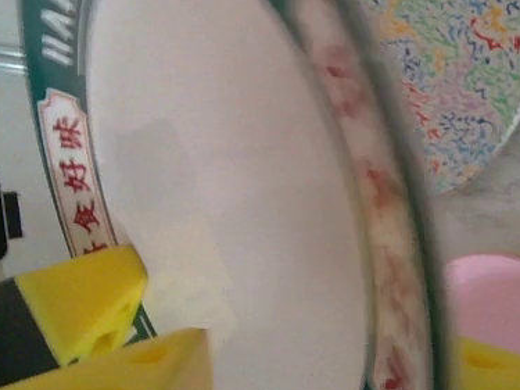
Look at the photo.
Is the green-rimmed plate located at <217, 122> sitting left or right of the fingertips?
left
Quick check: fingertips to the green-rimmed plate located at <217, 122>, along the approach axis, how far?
1.7 in
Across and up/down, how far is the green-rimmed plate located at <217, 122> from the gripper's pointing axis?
0.9 in to the left, 1.0 in up
